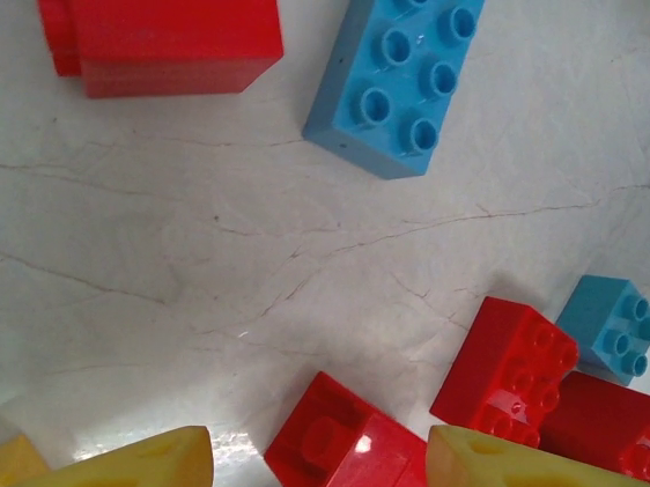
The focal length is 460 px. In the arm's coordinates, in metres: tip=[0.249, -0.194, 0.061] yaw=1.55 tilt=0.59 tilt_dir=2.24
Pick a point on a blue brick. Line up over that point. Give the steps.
Blue brick: at (613, 324)
Going straight down, the gripper lands at: (248, 388)
Error right in the picture: about 0.137 m
Error up in the picture: about 0.010 m
Picture right, in the arm's axes = (cos(yaw), sin(yaw)) = (cos(1.55), sin(1.55)) = (0.021, 1.000)
Picture up, in the arm's axes = (-sin(yaw), cos(yaw)) = (-1.000, 0.021)
Move = error right * picture right + error up * picture up = 0.137 * (0.021, 1.000) + 0.010 * (-1.000, 0.021) = (-0.007, 0.137) m
Target = tip + move = (0.249, -0.194) + (-0.007, 0.137) = (0.242, -0.057) m
Distance to move = sqrt((-0.007)^2 + 0.137^2) = 0.137 m
Lined up already (within 0.02 m)? 0.137 >= 0.02, so no
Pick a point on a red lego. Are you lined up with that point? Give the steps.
Red lego: at (348, 465)
Going straight down, the gripper lands at: (248, 388)
Error right in the picture: about 0.014 m
Error up in the picture: about -0.012 m
Picture right, in the arm's axes = (cos(yaw), sin(yaw)) = (cos(1.55), sin(1.55)) = (0.021, 1.000)
Picture up, in the arm's axes = (-sin(yaw), cos(yaw)) = (-1.000, 0.021)
Move = error right * picture right + error up * picture up = 0.014 * (0.021, 1.000) + (-0.012) * (-1.000, 0.021) = (0.012, 0.014) m
Target = tip + move = (0.249, -0.194) + (0.012, 0.014) = (0.261, -0.180) m
Distance to move = sqrt(0.012^2 + 0.014^2) = 0.018 m
Lined up (within 0.02 m)? 0.018 < 0.02, so yes
